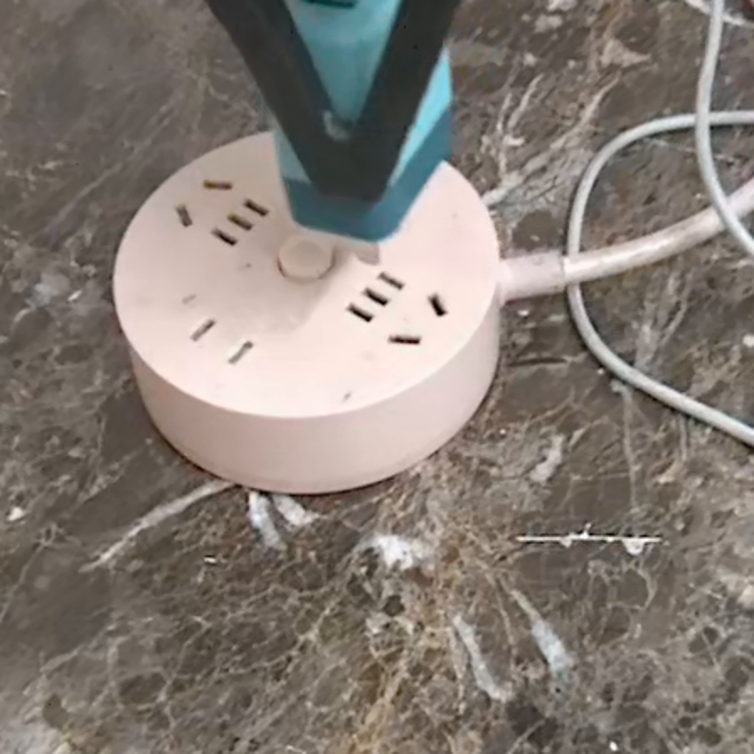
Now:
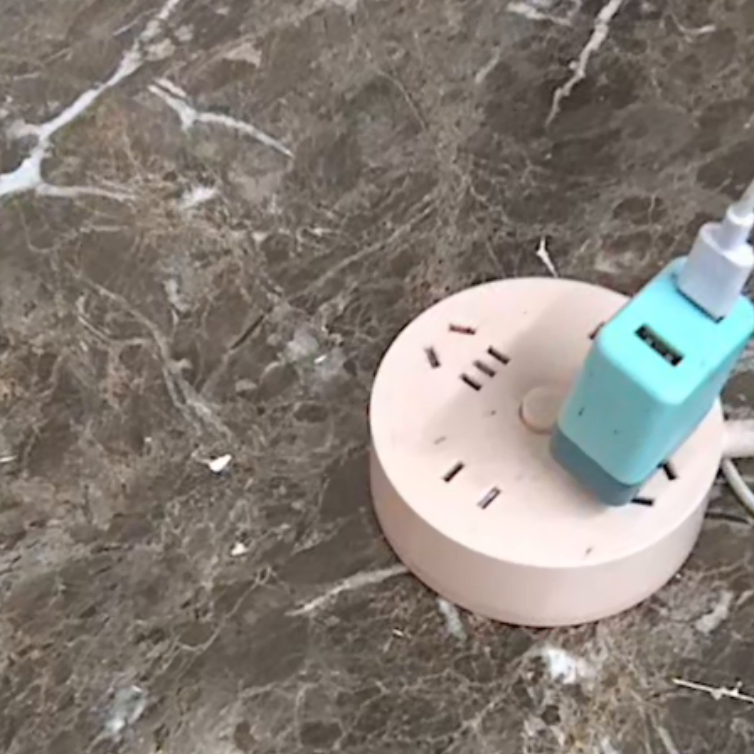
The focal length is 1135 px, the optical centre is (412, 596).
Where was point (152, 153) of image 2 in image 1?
out of view
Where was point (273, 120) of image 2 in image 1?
out of view
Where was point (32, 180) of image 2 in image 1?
out of view
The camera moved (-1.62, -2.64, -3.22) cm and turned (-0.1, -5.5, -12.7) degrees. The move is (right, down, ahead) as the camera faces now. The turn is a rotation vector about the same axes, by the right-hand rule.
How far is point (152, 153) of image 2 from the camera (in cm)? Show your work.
Same point in image 1: out of view, so can't triangulate
Depth by eye: about 42.3 cm
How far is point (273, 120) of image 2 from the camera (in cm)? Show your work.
Same point in image 1: out of view, so can't triangulate
Depth by eye: about 43.3 cm
